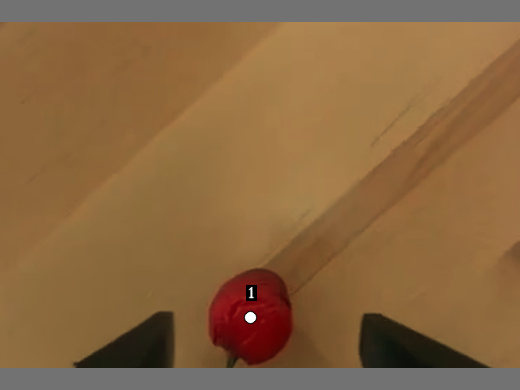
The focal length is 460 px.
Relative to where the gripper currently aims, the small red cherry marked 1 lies 0.5 cm left and 0.4 cm up.
